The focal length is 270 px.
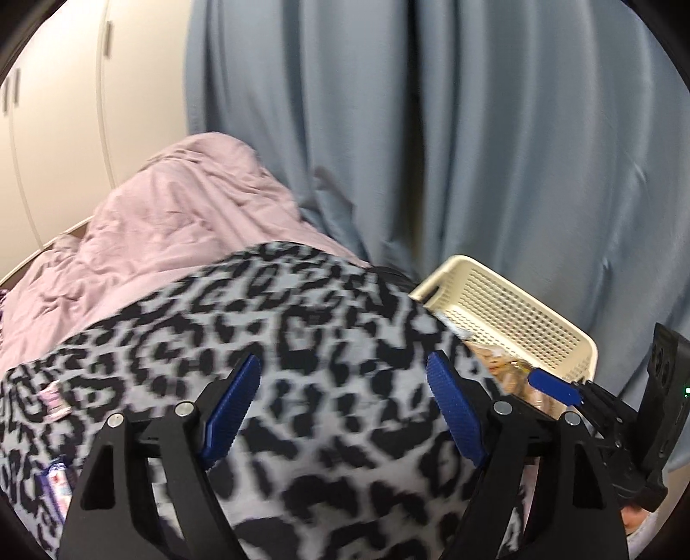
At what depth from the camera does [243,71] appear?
0.594m

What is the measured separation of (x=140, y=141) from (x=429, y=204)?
3.665ft

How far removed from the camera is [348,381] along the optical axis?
206mm

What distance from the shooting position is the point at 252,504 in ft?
0.407

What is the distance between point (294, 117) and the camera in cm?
51.9

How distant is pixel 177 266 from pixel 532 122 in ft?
2.197

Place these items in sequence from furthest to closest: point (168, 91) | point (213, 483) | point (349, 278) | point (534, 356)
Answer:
point (168, 91) → point (534, 356) → point (349, 278) → point (213, 483)

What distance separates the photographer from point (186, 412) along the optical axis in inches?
2.58

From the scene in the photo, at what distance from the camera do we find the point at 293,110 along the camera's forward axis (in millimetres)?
507

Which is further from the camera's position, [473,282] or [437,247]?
[437,247]

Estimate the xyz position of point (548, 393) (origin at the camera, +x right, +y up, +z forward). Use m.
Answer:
(0.180, -0.096, 0.167)

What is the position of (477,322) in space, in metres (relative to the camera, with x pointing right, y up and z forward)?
(0.238, -0.069, 0.430)

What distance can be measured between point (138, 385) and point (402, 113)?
0.469 metres

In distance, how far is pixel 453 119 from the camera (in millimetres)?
307

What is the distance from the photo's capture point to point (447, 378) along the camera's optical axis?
92mm

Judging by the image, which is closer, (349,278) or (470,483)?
(470,483)

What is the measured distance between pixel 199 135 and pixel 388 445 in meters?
1.129

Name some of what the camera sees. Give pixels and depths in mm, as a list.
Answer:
- leopard-print blanket (302, 345): 228 mm
- pink quilt (181, 203): 576 mm
- blue-grey curtain (475, 129): 289 mm
